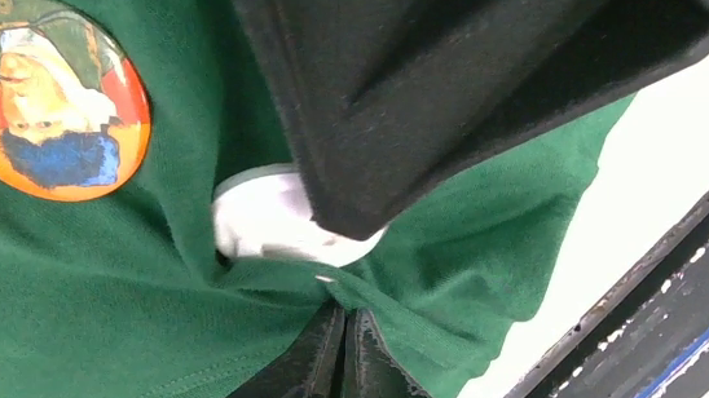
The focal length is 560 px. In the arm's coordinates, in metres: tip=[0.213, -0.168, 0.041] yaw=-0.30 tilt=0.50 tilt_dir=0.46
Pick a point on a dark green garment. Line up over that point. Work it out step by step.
Dark green garment: at (20, 308)
Where the gripper would land: (328, 279)
Offset right in the image ≈ -0.078 m
Offset up in the image ≈ 0.007 m (measured parallel to the ground, though from here the point appears below the landing spot)
Image right, in the arm's axes = (cos(yaw), sin(yaw)) = (cos(-0.30), sin(-0.30)) = (0.955, -0.296)
Image up, in the arm's axes = (-sin(yaw), cos(yaw)) = (0.296, 0.955)
Move = offset right × image right + offset up × image up = -0.078 × (0.955, -0.296) + 0.007 × (0.296, 0.955) = (-0.072, 0.030) m
New position = tip + move = (0.213, -0.168) + (-0.072, 0.030) = (0.141, -0.138) m
Distance to move = √((-0.072)² + 0.030²) = 0.078 m
Lined up already (within 0.02 m)? 0.078 ≥ 0.02, so no
